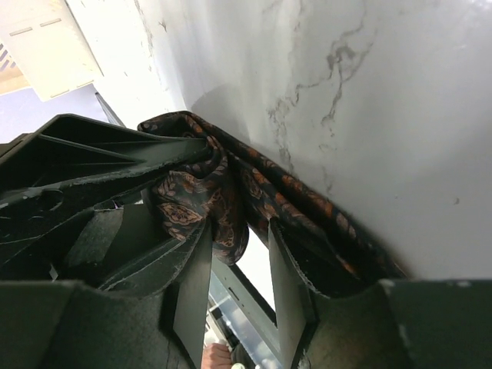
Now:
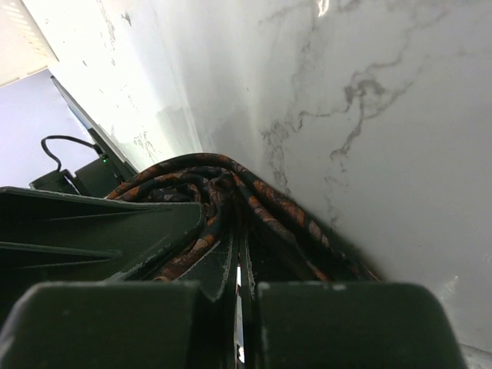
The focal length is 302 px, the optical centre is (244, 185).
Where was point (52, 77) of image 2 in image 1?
[97, 93]
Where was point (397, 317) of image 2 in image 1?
on the gripper
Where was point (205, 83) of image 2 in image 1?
[223, 73]
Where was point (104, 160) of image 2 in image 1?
hidden
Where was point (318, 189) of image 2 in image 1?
[315, 158]
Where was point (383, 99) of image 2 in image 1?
[355, 61]
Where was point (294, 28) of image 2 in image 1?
[287, 12]
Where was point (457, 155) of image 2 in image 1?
[411, 100]
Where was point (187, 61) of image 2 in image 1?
[209, 55]
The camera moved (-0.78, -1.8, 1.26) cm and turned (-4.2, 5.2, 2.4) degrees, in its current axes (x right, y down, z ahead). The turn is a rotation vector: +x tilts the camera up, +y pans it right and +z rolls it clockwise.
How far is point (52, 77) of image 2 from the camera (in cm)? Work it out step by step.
Same point in image 1: (97, 93)
Lens distortion: small
With the camera's turn undone = (97, 93) rotated by (4.2, -5.2, -2.4) degrees = (52, 70)
Shift in y = 70 - 77 = -7 px, too small to triangulate
Estimated depth ~ 64.9 cm
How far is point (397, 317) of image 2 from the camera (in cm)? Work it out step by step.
Same point in image 1: it moves with the camera, so can't triangulate
Estimated depth ~ 3.2 cm
